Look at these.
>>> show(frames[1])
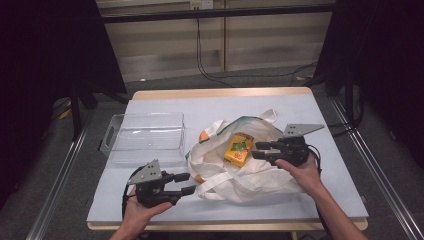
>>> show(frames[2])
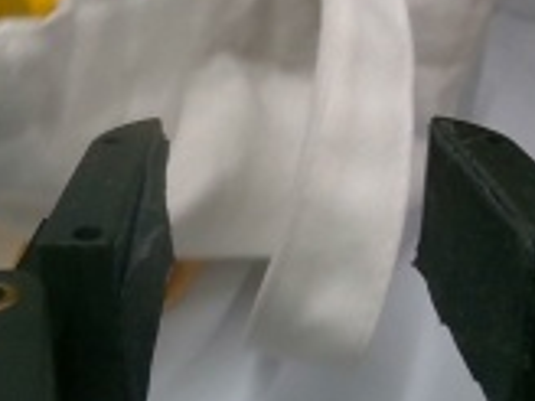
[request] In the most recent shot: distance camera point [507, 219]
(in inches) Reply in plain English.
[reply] From the lens, point [507, 219] is about 3.1 inches away.
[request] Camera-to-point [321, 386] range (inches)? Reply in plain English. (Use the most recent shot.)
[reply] From where the picture was taken, point [321, 386] is about 8.2 inches away.
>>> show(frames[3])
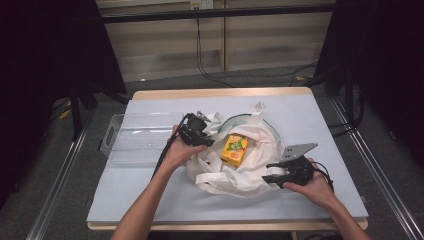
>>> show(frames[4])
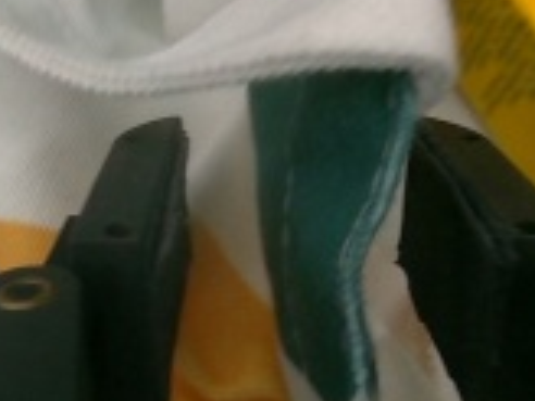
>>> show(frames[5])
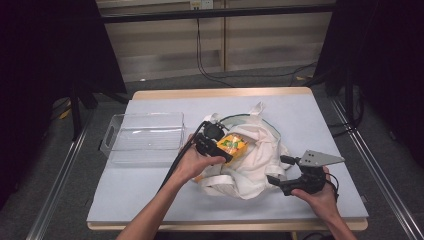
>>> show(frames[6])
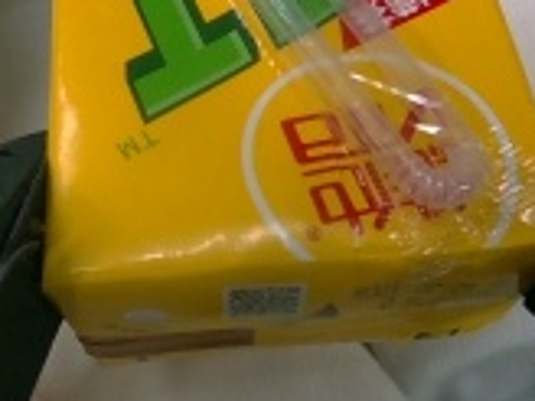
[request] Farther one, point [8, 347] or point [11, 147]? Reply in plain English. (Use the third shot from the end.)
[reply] Of point [8, 347] and point [11, 147], the camera is farther from point [11, 147].
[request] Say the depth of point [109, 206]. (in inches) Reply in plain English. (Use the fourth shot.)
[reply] The image puts point [109, 206] at a depth of 3.1 inches.
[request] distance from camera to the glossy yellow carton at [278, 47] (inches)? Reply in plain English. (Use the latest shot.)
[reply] The glossy yellow carton at [278, 47] is at a depth of 3.1 inches.
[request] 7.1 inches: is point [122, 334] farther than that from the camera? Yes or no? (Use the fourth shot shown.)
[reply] no
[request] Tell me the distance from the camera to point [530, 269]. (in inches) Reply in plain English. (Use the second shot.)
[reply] The image puts point [530, 269] at a depth of 3.0 inches.
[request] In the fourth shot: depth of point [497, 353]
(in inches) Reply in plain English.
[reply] In camera coordinates, point [497, 353] has a depth of 3.0 inches.
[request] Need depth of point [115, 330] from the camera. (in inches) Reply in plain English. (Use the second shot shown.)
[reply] The camera depth at point [115, 330] is 2.9 inches.
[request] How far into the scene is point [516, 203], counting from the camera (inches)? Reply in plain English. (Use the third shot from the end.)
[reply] Point [516, 203] sits 3.2 inches from the camera.
